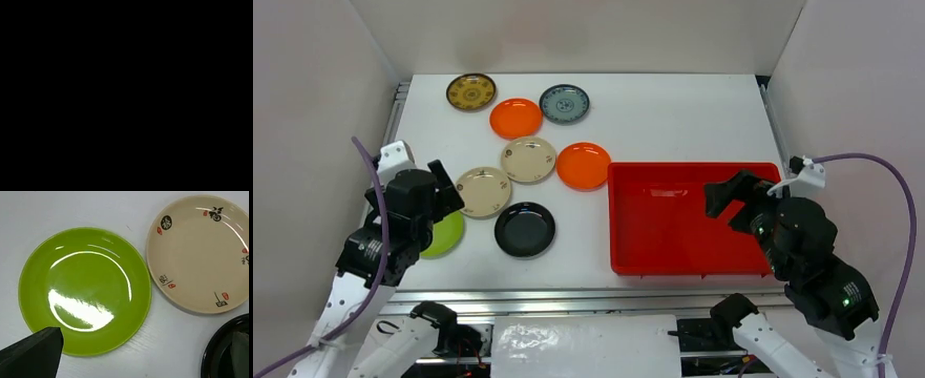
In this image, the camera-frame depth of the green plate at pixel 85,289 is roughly 38.1 cm.
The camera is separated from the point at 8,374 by 10.2 cm.
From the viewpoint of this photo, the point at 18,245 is 39.7 cm away.
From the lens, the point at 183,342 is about 37.4 cm away.
